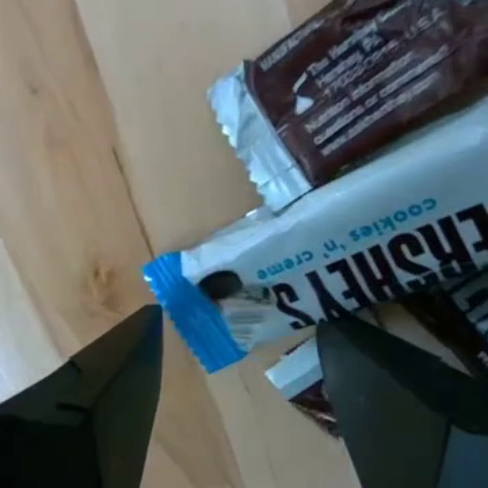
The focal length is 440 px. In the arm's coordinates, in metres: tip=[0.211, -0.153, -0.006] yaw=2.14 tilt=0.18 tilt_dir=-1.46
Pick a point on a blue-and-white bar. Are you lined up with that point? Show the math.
Blue-and-white bar: at (401, 258)
Spot straight below the gripper: (242, 324)
Offset right in the picture ≈ 0.032 m
Offset up in the picture ≈ 0.022 m
Picture right, in the arm's axes = (cos(yaw), sin(yaw)) = (cos(2.14), sin(2.14)) = (-0.539, 0.842)
Picture up, in the arm's axes = (-sin(yaw), cos(yaw)) = (-0.842, -0.539)
Move = offset right × picture right + offset up × picture up = 0.032 × (-0.539, 0.842) + 0.022 × (-0.842, -0.539) = (-0.036, 0.015) m
New position = tip + move = (0.211, -0.153) + (-0.036, 0.015) = (0.175, -0.138) m
Length of the move = √((-0.036)² + 0.015²) = 0.039 m
Lined up (within 0.02 m)? 0.039 ≥ 0.02, so no
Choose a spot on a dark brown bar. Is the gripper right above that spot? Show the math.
Dark brown bar: at (401, 68)
Spot straight below the gripper: (242, 324)
Offset right in the picture ≈ 0.029 m
Offset up in the picture ≈ 0.059 m
Picture right, in the arm's axes = (cos(yaw), sin(yaw)) = (cos(2.14), sin(2.14)) = (-0.539, 0.842)
Picture up, in the arm's axes = (-sin(yaw), cos(yaw)) = (-0.842, -0.539)
Move = offset right × picture right + offset up × picture up = 0.029 × (-0.539, 0.842) + 0.059 × (-0.842, -0.539) = (-0.065, -0.007) m
New position = tip + move = (0.211, -0.153) + (-0.065, -0.007) = (0.146, -0.160) m
Length of the move = √((-0.065)² + (-0.007)²) = 0.065 m
Lined up (within 0.02 m)? 0.065 ≥ 0.02, so no
